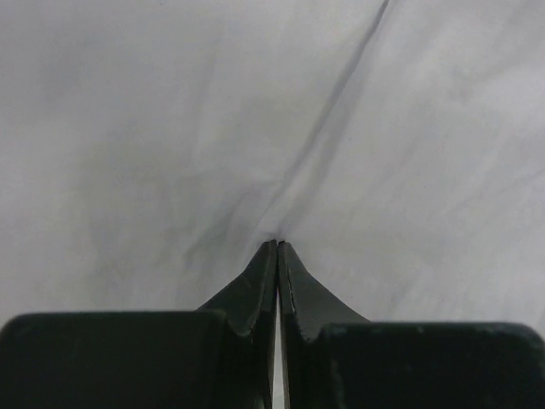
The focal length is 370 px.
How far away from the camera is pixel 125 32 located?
4.76 inches

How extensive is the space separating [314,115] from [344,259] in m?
0.065

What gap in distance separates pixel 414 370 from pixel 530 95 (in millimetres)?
159

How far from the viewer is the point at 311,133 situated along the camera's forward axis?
0.141 m

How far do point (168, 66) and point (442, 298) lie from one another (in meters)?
0.160

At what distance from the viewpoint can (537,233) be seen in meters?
0.172

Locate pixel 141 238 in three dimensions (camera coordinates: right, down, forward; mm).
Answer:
(-52, 14, 149)

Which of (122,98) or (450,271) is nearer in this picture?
(122,98)

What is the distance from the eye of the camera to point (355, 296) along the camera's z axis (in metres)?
0.172

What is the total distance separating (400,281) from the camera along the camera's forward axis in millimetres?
172

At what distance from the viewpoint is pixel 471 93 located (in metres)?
0.143

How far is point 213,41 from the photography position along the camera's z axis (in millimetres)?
125

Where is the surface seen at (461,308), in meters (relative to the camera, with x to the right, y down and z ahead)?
(0.095, 0.052, 0.184)

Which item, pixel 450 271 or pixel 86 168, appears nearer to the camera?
pixel 86 168

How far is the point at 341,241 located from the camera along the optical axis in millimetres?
160

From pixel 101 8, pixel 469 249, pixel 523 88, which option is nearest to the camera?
pixel 101 8

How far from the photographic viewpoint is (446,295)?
0.179 meters

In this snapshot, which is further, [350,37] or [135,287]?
[135,287]

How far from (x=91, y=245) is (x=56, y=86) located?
6.0cm

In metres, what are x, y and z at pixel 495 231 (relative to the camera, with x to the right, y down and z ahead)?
(0.103, 0.013, 0.169)

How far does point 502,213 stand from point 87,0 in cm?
18.3

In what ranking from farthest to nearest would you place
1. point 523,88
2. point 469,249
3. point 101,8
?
point 469,249 → point 523,88 → point 101,8

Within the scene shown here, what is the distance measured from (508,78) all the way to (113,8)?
14.5cm
